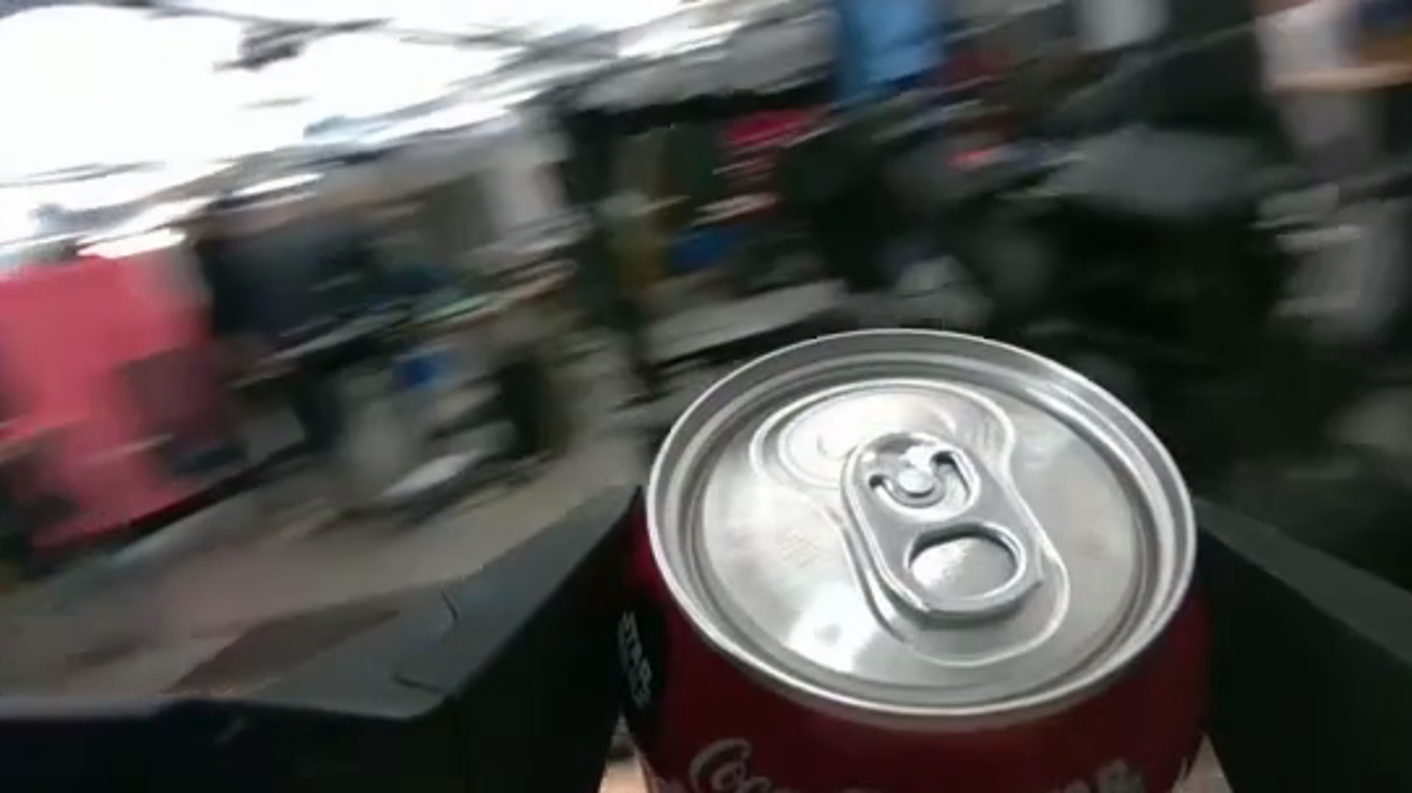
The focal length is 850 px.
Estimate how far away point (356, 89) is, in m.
4.014
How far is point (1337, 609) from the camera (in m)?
0.072
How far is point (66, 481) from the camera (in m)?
3.630
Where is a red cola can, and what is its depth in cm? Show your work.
Location: (912, 643)
Edge pixels: (632, 585), (1188, 585)
Size in the image = 1188 - 632 = 556 px
Physical size ~ 5.3 cm
Depth = focal length * physical size / size in the image = 850 * 5.3 / 556 = 8.1 cm
